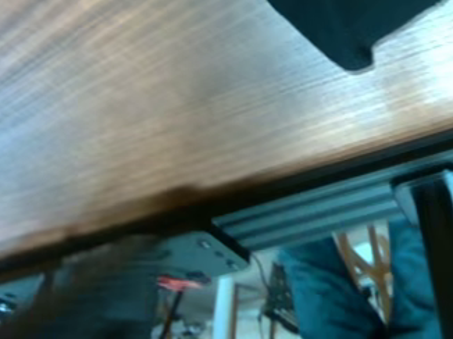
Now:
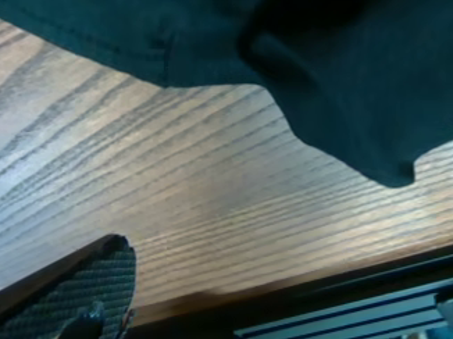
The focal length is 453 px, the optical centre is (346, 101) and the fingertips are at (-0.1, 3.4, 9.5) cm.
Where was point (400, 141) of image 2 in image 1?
[360, 19]
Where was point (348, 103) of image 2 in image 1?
out of view
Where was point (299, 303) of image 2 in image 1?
[271, 193]
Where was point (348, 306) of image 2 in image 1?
[314, 194]
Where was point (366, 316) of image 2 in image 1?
[330, 203]
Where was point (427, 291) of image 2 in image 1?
[384, 179]
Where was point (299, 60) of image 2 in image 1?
out of view
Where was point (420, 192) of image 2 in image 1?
[378, 81]
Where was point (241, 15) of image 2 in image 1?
out of view
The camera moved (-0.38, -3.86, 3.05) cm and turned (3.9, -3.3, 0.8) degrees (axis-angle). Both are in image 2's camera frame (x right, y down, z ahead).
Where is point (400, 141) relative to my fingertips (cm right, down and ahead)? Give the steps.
Match in image 1: (360, 19)
Lens distortion: small
Corrected for the turn = (360, 19) rotated by (-3.9, 3.3, -0.8) degrees = (385, 50)
Shift in y = 50 − 141 = -91 px
Pixels from centre = 50 − 101 = -51 px
Depth = (focal length × move down − pixels from centre × move ahead) ÷ shift = (453 × (-3.86) − (-51) × 3.05) ÷ (-91) = (-1748.58 − (-155.55)) ÷ (-91) = -1593.03 ÷ (-91) = 17.5 cm
Right of the camera = (x − centre x) × depth ÷ focal length = (400 − 346) × 17.5 ÷ 453 = 2.1 cm
Down from the camera = (y − centre y) × depth ÷ focal length = (141 − 101) × 17.5 ÷ 453 = 1.5 cm
Offset = (right, down, depth) − fingertips = (2.1, 1.5, 17.5) − (-0.1, 3.4, 9.5) = (2.2, -1.9, 8.0) cm
Between the fingers? no
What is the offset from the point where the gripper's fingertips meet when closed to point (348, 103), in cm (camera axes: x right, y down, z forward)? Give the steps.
Match in image 1: out of view, so can't triangulate
Depth ≈ 14.9 cm
Right of the camera = (x − centre x) × depth ÷ focal length = (348 − 346) × 14.9 ÷ 453 = 0.1 cm
Down from the camera = (y − centre y) × depth ÷ focal length = (103 − 101) × 14.9 ÷ 453 = 0.1 cm
Offset = (right, down, depth) − fingertips = (0.1, 0.1, 14.9) − (-0.1, 3.4, 9.5) = (0.2, -3.3, 5.4) cm
Between the fingers? no
